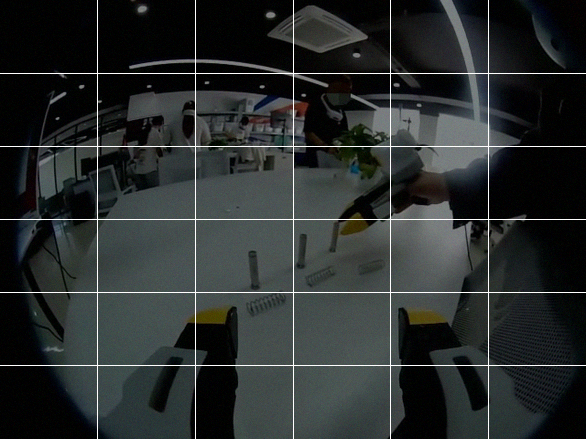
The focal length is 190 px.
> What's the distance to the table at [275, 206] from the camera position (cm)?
60.3 centimeters
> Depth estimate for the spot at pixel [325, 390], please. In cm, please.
13.3 centimeters
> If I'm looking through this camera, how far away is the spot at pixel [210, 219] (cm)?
47.1 centimeters
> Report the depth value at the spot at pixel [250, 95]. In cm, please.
359.2 centimeters
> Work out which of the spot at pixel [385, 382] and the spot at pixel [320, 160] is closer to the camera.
the spot at pixel [385, 382]
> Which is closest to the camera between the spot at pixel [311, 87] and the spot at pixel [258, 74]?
the spot at pixel [258, 74]
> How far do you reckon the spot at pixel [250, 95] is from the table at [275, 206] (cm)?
440.4 centimeters
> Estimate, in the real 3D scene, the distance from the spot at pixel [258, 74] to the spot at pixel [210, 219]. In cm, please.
438.4 centimeters
